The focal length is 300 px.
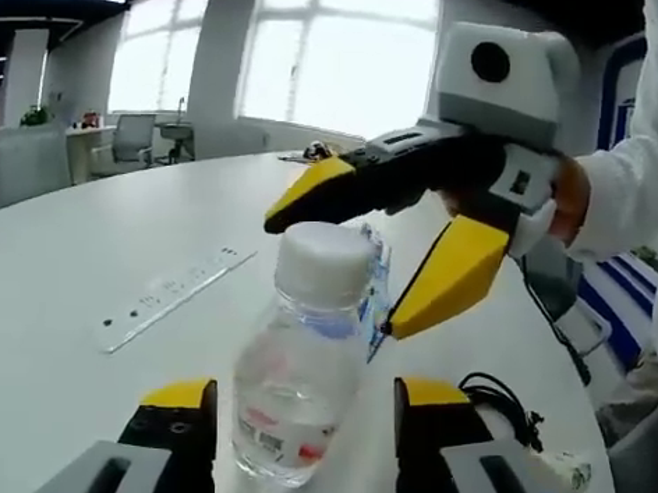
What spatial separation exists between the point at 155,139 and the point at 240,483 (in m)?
3.31

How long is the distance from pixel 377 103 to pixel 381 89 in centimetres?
12.9

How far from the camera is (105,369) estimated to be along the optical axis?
0.610 feet

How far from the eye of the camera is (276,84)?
2371mm

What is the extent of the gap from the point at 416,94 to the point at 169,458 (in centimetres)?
252.2

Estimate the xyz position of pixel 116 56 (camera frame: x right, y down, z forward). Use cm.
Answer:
(-293.9, -276.3, 268.2)

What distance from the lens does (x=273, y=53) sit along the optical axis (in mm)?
2276

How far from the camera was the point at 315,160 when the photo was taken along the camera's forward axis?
159.5cm

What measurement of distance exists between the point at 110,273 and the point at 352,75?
7.981ft

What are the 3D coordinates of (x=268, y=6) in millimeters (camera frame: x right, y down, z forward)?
(-529, -2354, 2109)

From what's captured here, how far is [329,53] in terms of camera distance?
7.080ft

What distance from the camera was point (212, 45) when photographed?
2351mm

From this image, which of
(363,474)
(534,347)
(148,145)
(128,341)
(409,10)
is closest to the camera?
(363,474)

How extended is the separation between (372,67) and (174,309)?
2.46 metres

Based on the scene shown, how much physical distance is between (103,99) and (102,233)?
439.2cm

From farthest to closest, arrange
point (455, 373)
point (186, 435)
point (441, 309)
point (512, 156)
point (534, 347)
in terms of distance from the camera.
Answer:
1. point (534, 347)
2. point (455, 373)
3. point (512, 156)
4. point (441, 309)
5. point (186, 435)

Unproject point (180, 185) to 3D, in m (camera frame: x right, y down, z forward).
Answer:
(-0.400, -0.167, 0.713)

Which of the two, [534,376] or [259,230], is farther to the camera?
[259,230]

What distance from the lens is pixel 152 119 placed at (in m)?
2.29

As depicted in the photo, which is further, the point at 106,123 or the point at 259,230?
the point at 106,123

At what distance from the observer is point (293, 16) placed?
6.894 feet

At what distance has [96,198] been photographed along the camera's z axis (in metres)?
0.53

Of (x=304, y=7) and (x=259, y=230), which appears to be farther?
(x=304, y=7)
